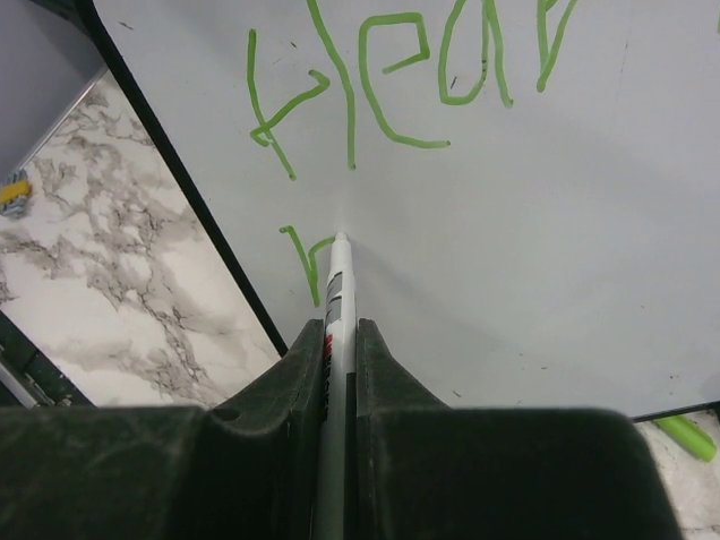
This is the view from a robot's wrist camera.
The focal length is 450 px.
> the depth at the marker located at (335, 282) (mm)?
Around 153 millimeters.
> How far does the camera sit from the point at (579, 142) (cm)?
Around 16.0 centimeters.
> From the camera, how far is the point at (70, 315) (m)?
Close to 0.407 meters.
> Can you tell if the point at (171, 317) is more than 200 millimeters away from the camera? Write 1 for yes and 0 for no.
1
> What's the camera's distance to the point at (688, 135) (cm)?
Depth: 15.9 centimeters.
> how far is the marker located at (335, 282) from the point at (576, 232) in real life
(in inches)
Just about 4.1 inches.
